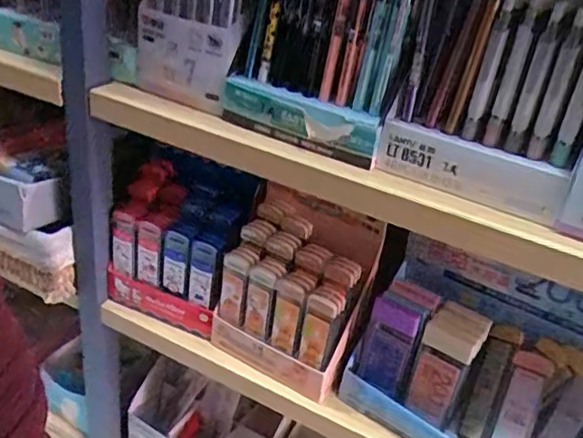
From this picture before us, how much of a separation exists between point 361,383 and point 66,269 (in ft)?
1.154

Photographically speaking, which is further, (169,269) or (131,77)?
(169,269)

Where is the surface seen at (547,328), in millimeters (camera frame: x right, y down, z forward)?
(235, 101, 566)

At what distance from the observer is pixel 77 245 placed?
2.202 feet

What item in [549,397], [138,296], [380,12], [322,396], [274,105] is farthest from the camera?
[138,296]

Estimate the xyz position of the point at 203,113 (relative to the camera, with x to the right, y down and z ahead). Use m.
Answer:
(-0.077, -0.093, 0.540)

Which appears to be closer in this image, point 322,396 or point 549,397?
point 549,397

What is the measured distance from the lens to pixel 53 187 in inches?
26.09

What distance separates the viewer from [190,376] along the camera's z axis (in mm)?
824

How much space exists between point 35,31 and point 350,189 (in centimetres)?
36.0

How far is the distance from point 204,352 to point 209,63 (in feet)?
1.011

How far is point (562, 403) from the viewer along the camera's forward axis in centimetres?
54.1

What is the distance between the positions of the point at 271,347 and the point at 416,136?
26.6 centimetres

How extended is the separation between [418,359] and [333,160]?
203 mm

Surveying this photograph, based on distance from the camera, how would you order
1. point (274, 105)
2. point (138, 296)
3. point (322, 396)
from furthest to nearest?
point (138, 296) > point (322, 396) > point (274, 105)

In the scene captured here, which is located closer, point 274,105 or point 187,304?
point 274,105

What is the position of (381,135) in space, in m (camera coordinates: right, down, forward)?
(0.069, -0.064, 0.472)

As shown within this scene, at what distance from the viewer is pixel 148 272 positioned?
663 millimetres

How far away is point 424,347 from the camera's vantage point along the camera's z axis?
547 millimetres

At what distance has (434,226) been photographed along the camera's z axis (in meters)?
0.448

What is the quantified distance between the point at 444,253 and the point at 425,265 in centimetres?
3.0

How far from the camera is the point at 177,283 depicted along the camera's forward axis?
2.138 ft

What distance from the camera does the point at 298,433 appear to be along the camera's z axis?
2.421 ft
